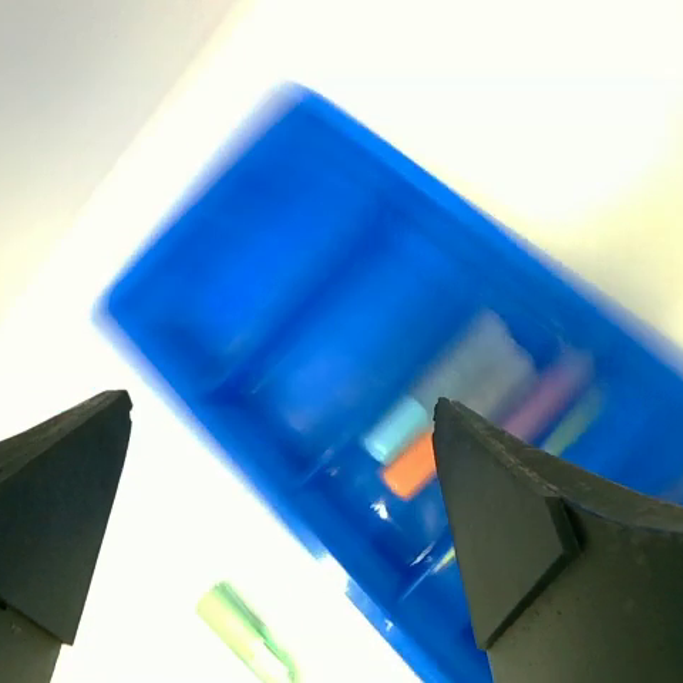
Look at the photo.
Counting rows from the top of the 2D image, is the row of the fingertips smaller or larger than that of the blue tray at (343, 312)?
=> Larger
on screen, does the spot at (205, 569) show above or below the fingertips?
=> Below
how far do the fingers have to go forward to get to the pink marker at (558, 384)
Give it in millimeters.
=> 114 millimeters
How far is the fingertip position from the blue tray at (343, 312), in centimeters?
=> 26.1 centimeters
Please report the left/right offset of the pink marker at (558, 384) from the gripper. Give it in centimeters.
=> Right by 16.0 centimeters
